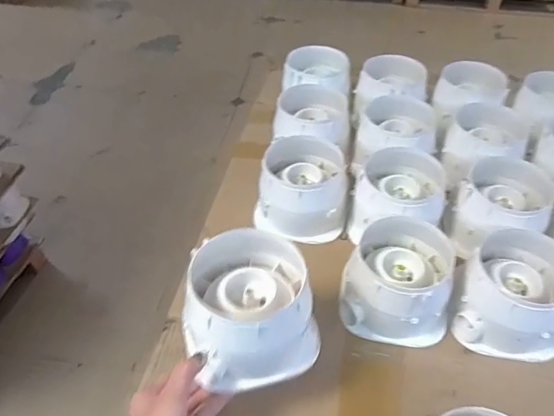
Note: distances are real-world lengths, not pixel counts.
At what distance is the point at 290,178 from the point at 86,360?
4.223 ft

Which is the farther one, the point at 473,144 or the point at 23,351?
the point at 23,351

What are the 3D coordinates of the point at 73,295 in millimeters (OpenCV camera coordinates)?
(-755, 328, 1793)

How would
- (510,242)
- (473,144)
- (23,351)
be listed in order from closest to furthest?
(510,242), (473,144), (23,351)

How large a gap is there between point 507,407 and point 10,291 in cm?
162.8

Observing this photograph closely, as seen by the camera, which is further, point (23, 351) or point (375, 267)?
point (23, 351)

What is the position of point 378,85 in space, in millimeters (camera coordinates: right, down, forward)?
(183, -218, 843)

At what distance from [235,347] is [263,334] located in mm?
37

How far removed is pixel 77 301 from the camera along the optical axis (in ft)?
5.84

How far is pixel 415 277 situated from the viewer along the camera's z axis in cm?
58.1

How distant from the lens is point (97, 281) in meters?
2.17

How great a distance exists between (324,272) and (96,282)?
167.7cm

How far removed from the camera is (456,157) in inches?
29.71

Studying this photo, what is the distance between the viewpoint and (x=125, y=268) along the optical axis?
221.8 centimetres

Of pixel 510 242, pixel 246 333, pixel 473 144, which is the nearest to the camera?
pixel 246 333

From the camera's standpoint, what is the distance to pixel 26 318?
1.68 meters

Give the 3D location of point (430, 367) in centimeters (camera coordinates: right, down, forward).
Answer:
(18.6, 19.3, 56.0)

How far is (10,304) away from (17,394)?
30.4 cm

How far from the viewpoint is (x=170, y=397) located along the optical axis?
0.41 meters

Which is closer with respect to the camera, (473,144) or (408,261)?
(408,261)

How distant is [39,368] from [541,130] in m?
1.62

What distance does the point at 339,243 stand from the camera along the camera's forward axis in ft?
2.49

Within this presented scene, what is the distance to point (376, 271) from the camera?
0.57 m
